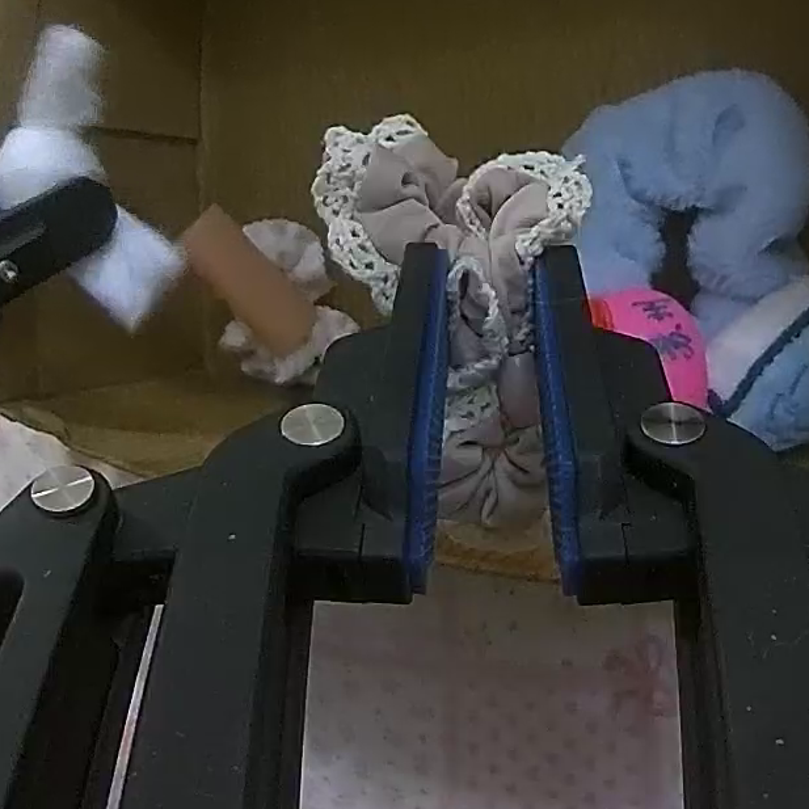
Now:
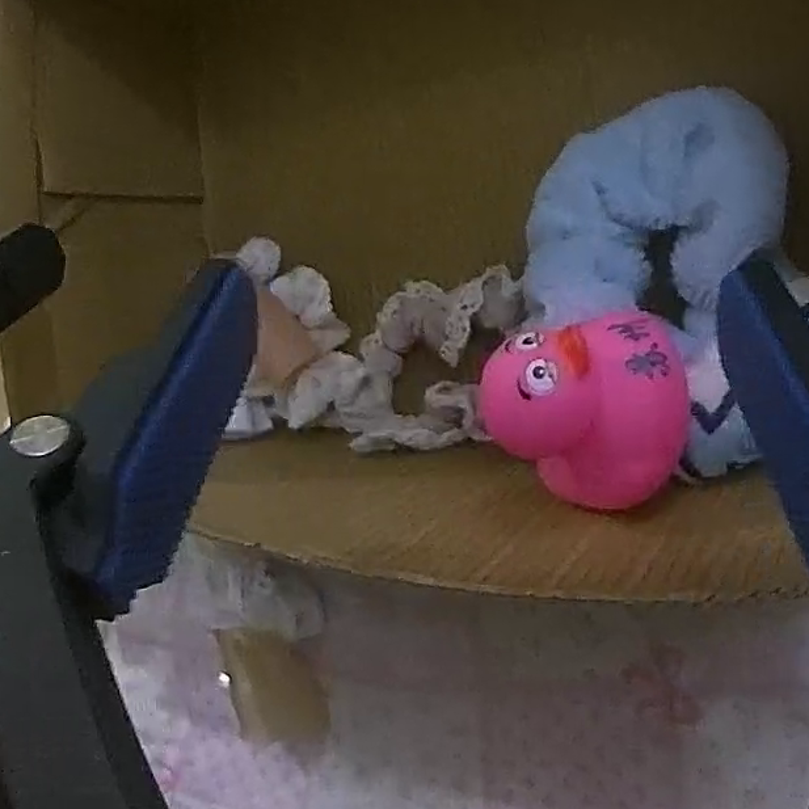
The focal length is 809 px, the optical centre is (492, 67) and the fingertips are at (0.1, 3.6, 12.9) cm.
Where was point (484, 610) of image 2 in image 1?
[460, 587]
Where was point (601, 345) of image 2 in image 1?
[626, 321]
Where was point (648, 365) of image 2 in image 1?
[672, 346]
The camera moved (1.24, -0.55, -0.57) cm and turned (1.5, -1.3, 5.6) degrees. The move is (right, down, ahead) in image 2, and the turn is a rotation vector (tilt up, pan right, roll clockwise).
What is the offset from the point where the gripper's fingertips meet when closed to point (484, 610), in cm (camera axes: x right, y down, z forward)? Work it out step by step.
In image 1: (460, 587)
Lens distortion: too large to triangulate
Depth ~ 19.9 cm
Right of the camera ~ -0.2 cm
Down from the camera ~ 16.0 cm
Offset = (right, down, depth) - fingertips = (-0.2, 16.0, 19.9) - (0.1, 3.6, 12.9) = (-0.3, 12.4, 7.0) cm
If I closed now, would that point be between the fingertips? no
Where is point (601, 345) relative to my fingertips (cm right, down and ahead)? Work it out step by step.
In image 1: (626, 321)
Lens distortion: small
With the camera's turn undone = (626, 321) rotated by (-1.5, 1.3, -5.6) degrees = (672, 330)
Parallax in x = 672 - 601 = 71 px
Pixels from centre = 672 - 492 = 180 px
Depth = (focal length * move right - pixels from centre * move ahead) / parallax = (809 * 1.24 - 180 * (-0.57)) / 71 = (1003.16 - (-102.6)) / 71 = 1105.76 / 71 = 15.6 cm
Right of the camera ~ 2.2 cm
Down from the camera ~ 5.6 cm
Offset = (right, down, depth) - fingertips = (2.2, 5.6, 15.6) - (0.1, 3.6, 12.9) = (2.1, 2.0, 2.7) cm
If I closed now, would that point be between the fingertips? no
